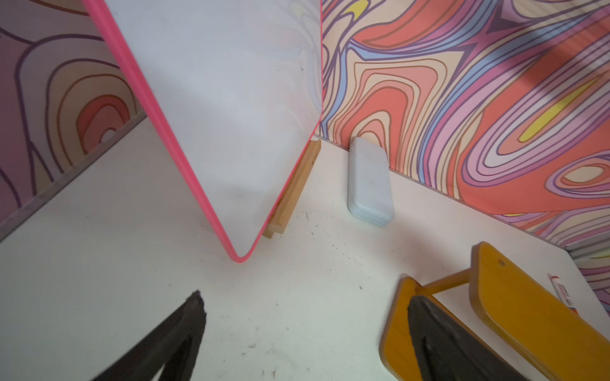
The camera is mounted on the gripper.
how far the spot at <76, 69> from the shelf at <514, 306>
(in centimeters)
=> 57 cm.
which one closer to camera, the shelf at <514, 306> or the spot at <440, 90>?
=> The shelf at <514, 306>.
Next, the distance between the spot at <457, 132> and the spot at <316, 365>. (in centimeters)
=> 51 cm.
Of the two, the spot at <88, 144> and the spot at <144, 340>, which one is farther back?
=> The spot at <88, 144>.
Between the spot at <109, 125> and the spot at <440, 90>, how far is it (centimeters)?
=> 61 cm.
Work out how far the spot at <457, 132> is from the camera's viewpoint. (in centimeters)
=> 48 cm.
